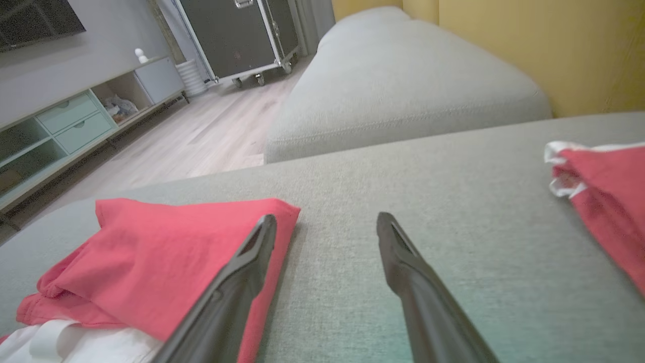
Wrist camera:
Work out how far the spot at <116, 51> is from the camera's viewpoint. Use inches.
The depth is 89.9 inches.
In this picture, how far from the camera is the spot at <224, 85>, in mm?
2960 millimeters.
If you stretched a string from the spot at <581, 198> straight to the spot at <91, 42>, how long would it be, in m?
Close to 3.237 meters.
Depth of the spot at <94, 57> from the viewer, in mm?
About 2089 millimeters.
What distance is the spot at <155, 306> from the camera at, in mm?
The depth is 145 millimeters.
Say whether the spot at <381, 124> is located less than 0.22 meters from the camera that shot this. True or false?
false
